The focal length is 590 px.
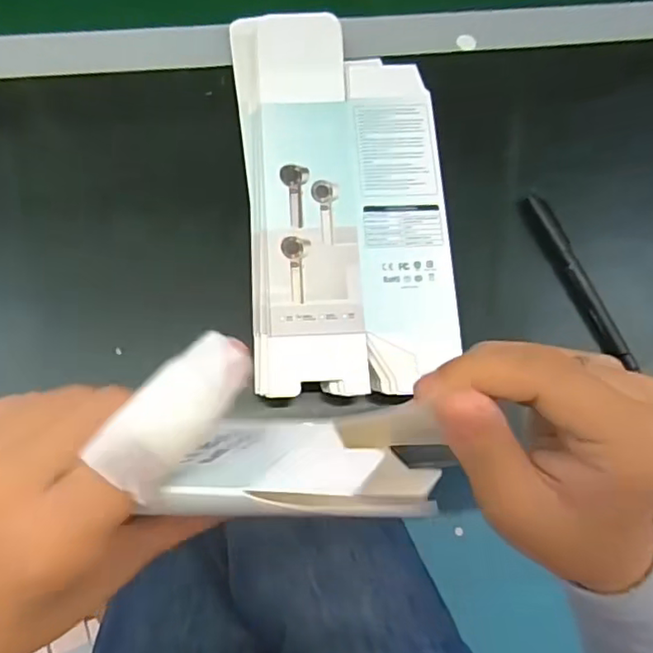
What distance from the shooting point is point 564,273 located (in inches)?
16.67

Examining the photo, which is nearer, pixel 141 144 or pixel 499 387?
pixel 499 387

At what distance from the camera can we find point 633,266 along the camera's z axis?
44.2cm

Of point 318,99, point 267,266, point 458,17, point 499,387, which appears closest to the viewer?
point 499,387

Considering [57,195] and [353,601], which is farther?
[353,601]

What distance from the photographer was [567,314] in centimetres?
42.5

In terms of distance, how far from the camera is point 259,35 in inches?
16.19

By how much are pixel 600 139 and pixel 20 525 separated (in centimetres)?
46.9

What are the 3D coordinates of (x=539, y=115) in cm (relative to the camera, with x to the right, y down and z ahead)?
(15.4, -15.4, 45.4)

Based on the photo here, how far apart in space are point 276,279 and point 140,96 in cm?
17.8

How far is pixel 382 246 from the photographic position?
37.8 cm

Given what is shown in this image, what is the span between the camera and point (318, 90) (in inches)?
15.95

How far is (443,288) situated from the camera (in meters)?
0.376

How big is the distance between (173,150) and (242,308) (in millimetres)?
127

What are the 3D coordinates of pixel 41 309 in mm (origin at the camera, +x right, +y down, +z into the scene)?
(-187, -11, 370)

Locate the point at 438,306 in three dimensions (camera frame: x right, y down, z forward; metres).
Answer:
(0.068, -0.012, 0.373)

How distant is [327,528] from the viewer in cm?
43.4

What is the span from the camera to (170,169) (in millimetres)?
408

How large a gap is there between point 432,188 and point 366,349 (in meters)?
0.118

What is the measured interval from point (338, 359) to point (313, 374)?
18 millimetres

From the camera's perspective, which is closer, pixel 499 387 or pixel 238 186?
pixel 499 387

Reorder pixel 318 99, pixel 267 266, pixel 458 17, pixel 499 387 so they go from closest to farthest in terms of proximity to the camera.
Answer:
pixel 499 387 < pixel 267 266 < pixel 318 99 < pixel 458 17

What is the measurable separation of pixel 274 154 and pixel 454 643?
0.391 m
